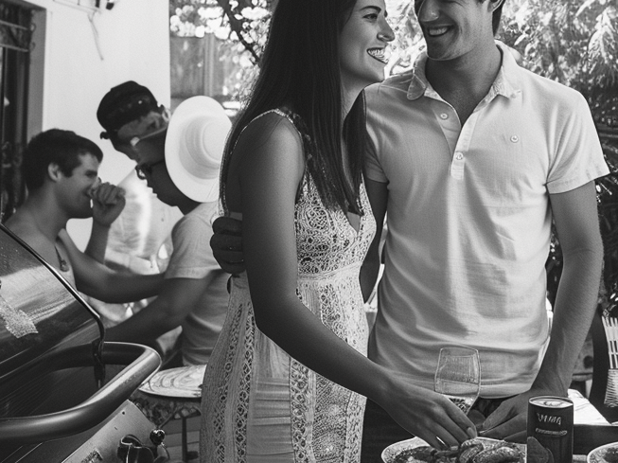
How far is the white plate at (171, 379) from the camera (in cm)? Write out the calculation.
Edges: (138, 387), (201, 384)
Real size ≈ 23.7 cm
Size in the image = √((201 - 138)² + (387 - 384)²) = 63 px
Focal length ≈ 1020 px
Depth = focal length · real size / size in the image = 1020 · 23.7 / 63 = 383.7 cm
